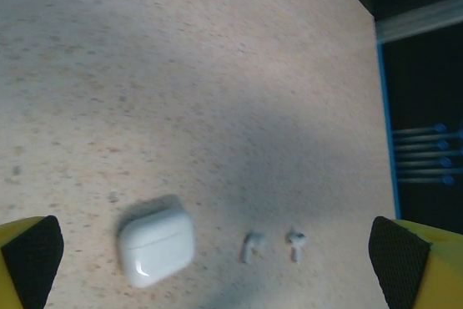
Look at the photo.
Question: What depth does the camera see the white charging case at (x=156, y=245) at? Roughly is fine.
Answer: approximately 9 inches

Question: Does the white charging case at (x=156, y=245) measure less than 3 inches from side to side? Answer yes or no.
Answer: yes

